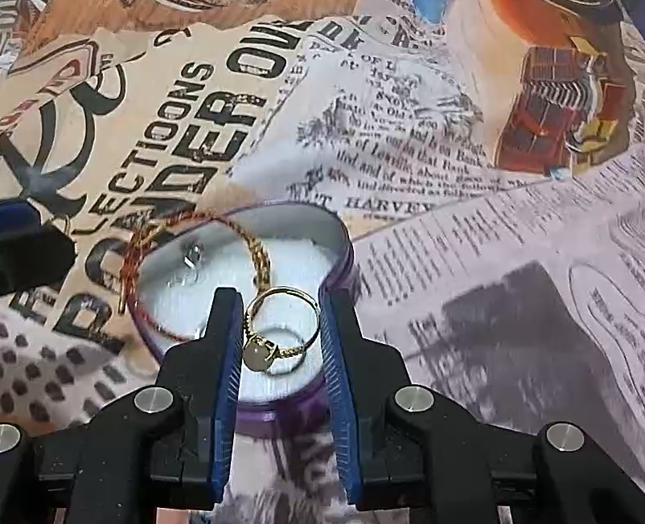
[request] Tell me how far it is between the point at <538, 284> and the point at <621, 460>. [millimetres] Return JSON.
[reply] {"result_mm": 92}
[request] How far does the camera sit from the point at <101, 521>? [millimetres] Return JSON.
[reply] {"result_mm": 54}
[request] Estimate depth: the point at <453, 336>. [millimetres] Return JSON.
[reply] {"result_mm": 209}
[request] Determine whether the point at <35, 389> or the point at <621, 460> is closer to the camera. Return JSON.
[reply] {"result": "point at <621, 460>"}
[request] depth from camera for the point at <562, 442>
[millimetres] Return JSON.
[reply] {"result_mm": 71}
[request] If I drew a straight line from the point at <20, 374> to the point at <562, 442>, how long would it be? [millimetres] Return JSON.
[reply] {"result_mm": 217}
[request] Calculate the distance from the point at <35, 389> to the point at <453, 336>. [millimetres] Return JSON.
[reply] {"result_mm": 184}
